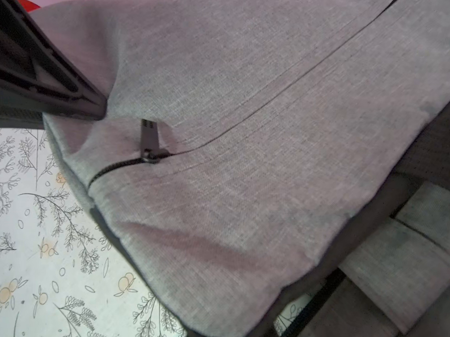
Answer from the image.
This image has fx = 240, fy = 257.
Q1. Which way does the zip slider travel if it's shoved inward, toward the photo's middle, right or left?
A1. Right.

Q2. If the wrist turned the camera away from the zip slider, would it be turning left or right?
A2. Right.

